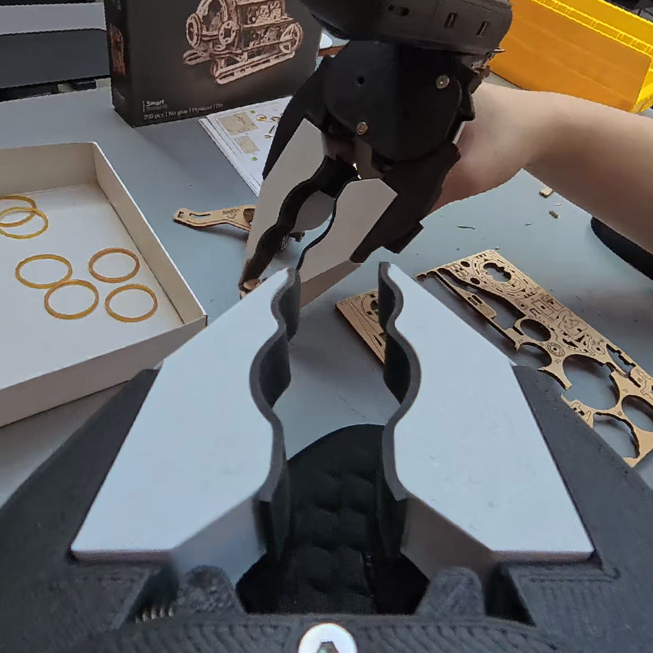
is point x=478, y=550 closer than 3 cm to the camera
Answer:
no
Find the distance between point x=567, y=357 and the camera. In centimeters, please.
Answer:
32.6 cm
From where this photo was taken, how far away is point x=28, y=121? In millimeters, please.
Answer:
379 mm
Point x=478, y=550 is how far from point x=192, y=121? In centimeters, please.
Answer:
44.5 cm
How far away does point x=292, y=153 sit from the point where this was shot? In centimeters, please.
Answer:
25.9 cm
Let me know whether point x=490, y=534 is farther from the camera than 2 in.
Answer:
yes
